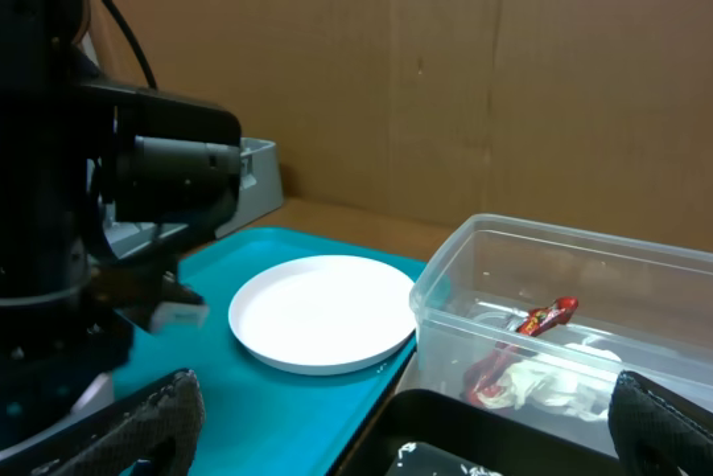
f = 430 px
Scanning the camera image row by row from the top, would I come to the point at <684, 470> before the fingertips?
no
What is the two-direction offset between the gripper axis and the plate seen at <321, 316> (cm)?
left: 8.3 centimeters; down: 17.5 centimeters
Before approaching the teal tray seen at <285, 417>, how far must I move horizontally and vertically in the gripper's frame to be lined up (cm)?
left: 8.9 centimeters; down: 18.1 centimeters
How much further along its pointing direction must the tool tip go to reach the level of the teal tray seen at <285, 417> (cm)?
15.9 centimeters
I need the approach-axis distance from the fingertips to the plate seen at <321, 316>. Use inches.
10.9 inches
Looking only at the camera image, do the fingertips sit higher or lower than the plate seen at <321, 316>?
lower
